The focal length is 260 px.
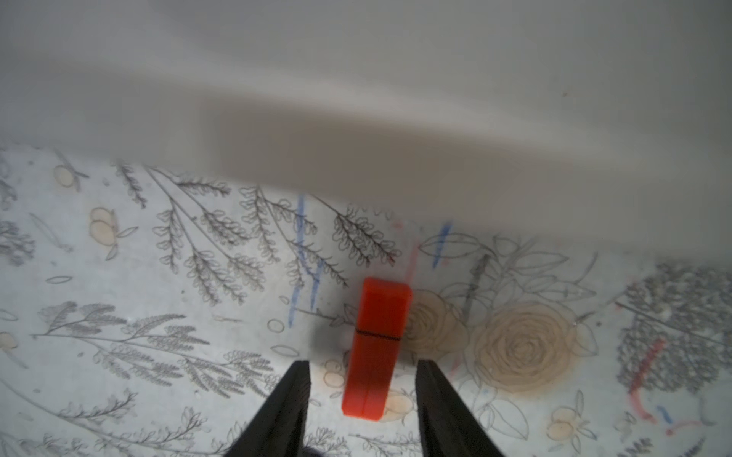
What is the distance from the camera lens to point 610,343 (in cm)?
9.6

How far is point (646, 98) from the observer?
7.1 cm

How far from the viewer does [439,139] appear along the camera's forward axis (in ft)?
0.260

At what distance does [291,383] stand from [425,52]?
9.8 centimetres

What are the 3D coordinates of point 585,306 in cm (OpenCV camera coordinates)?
(8.1, 2.7, 9.2)

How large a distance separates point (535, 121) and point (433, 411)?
8.5 centimetres

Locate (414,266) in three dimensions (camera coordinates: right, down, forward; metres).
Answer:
(0.018, 0.013, 0.091)

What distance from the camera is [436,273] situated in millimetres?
91

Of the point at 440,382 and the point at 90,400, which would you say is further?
the point at 90,400

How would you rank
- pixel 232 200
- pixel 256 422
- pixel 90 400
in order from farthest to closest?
1. pixel 90 400
2. pixel 232 200
3. pixel 256 422

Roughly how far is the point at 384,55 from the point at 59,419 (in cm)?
20.1

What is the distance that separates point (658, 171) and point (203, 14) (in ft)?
0.462

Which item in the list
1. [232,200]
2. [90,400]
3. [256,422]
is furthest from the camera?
[90,400]

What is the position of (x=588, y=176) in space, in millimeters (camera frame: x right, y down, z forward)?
(71, -15, 80)

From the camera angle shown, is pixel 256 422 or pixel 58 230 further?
pixel 58 230

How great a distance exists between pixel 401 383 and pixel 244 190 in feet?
0.303

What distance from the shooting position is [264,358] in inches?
4.13

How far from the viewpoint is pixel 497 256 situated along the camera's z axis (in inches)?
3.49

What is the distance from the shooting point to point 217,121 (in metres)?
0.081

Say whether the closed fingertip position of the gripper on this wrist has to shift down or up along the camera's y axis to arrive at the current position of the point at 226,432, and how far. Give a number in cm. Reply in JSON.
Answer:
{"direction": "down", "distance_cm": 3.7}

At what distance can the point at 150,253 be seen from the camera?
9.4 centimetres

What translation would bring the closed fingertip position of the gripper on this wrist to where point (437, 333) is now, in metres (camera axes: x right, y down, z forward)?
(0.028, -0.013, 0.003)

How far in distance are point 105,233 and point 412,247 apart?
0.110m

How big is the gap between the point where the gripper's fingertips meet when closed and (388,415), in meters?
0.031

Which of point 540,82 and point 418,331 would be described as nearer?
point 540,82

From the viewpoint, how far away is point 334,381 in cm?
10.7

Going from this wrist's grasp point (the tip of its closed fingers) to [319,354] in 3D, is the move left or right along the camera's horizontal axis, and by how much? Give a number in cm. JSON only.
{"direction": "left", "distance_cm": 1.8}
